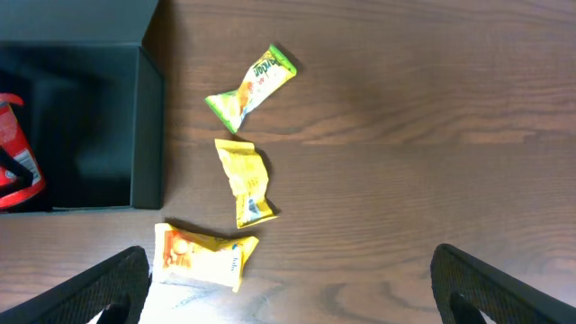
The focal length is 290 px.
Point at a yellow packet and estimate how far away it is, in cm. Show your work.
Location: (245, 169)
Edges: (236, 141), (258, 222)
Size in the image = sqrt((258 - 236)^2 + (222 - 141)^2) = 84 px
Physical size: about 10.6 cm
Distance = focal length * physical size / size in the image = 290 * 10.6 / 84 = 36.6 cm
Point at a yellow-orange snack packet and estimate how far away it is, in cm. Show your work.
Location: (204, 257)
Edges: (155, 250), (244, 264)
Size in the image = sqrt((244 - 155)^2 + (264 - 250)^2) = 90 px
Physical size: about 10.4 cm
Distance = focal length * physical size / size in the image = 290 * 10.4 / 90 = 33.5 cm
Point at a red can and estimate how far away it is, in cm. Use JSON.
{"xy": [29, 163], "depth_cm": 30.0}
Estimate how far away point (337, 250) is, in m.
0.37
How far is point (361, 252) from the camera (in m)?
0.38
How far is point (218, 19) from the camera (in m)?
0.42
